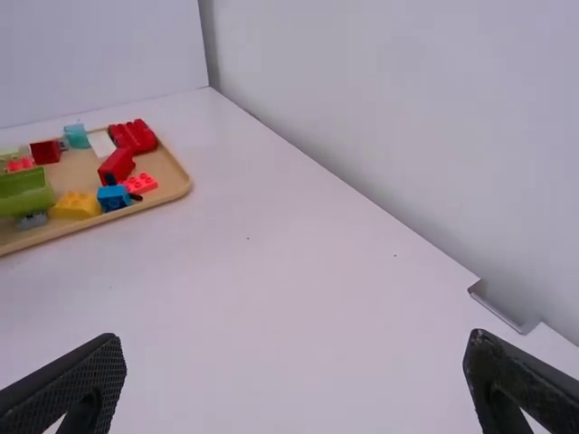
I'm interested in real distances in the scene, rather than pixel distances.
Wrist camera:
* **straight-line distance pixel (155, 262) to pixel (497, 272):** 38.2 cm.
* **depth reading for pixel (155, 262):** 39.7 cm.
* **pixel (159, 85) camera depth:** 76.9 cm.
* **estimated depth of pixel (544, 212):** 33.2 cm.
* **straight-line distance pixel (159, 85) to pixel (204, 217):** 45.9 cm.
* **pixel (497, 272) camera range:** 39.3 cm.
